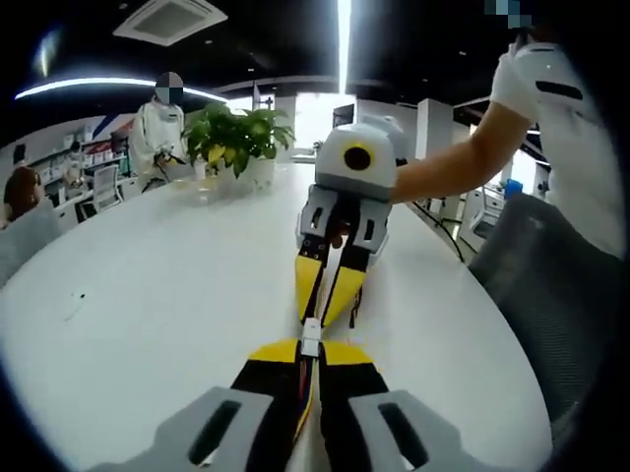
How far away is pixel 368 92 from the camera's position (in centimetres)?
429.2

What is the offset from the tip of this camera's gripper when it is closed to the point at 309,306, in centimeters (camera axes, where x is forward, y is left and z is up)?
(2.4, -0.1, 0.6)

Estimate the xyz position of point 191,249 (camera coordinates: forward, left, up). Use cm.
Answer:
(30.4, 20.0, -0.6)

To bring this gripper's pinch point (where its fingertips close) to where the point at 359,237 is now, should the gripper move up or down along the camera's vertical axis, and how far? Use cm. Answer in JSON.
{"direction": "up", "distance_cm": 5.8}

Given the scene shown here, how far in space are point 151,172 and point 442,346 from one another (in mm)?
1520

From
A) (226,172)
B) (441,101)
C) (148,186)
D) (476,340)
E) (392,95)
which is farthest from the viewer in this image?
(392,95)

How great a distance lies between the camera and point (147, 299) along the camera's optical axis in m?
0.188

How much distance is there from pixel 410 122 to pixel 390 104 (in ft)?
2.443

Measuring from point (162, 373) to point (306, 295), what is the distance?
143 mm

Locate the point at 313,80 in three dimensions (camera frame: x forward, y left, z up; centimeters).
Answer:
(412.9, -4.1, 429.1)

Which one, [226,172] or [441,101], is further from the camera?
[441,101]

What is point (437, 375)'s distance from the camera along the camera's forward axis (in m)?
0.128

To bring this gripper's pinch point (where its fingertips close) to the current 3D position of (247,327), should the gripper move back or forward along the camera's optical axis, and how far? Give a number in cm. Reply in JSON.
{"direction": "forward", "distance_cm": 5.4}

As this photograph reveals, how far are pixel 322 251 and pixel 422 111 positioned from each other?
18.935 feet

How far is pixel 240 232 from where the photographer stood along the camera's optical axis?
0.370 m

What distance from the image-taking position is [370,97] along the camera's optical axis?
4424 mm

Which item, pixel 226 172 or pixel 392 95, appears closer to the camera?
pixel 226 172

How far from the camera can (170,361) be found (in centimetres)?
12.8

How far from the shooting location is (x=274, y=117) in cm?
54.9

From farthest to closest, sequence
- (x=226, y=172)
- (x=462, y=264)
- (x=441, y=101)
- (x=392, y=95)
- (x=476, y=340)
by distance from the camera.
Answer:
1. (x=392, y=95)
2. (x=441, y=101)
3. (x=226, y=172)
4. (x=462, y=264)
5. (x=476, y=340)

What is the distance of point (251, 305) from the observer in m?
0.206

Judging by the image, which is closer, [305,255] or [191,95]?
[305,255]

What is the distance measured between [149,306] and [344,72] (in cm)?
455.4

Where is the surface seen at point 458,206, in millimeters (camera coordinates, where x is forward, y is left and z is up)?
(3325, -2894, 768)

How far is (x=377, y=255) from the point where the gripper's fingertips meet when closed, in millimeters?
85

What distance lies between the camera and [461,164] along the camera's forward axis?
0.245 metres

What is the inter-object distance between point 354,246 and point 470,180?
25.7 centimetres
